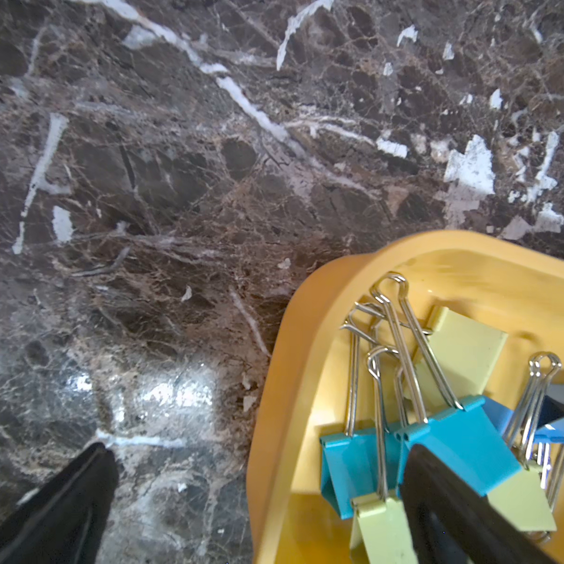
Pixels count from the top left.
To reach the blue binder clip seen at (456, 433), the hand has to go right.
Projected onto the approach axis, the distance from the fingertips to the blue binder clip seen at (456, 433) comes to 3 cm.
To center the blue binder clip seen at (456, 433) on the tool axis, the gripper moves 9 cm right and 3 cm down.
